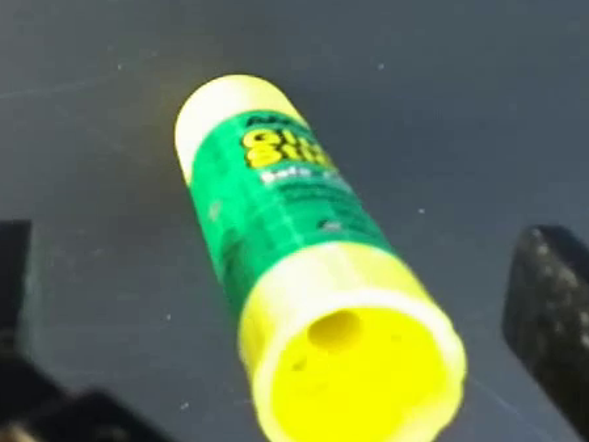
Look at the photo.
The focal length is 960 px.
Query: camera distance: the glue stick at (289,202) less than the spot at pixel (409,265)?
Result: yes
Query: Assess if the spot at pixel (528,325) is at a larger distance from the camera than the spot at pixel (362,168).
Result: no
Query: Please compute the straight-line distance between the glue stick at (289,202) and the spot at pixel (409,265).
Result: 10 centimetres
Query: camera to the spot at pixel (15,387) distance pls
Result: 11 centimetres
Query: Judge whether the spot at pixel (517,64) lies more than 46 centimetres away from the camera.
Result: no
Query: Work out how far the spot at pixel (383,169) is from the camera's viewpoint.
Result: 26 centimetres
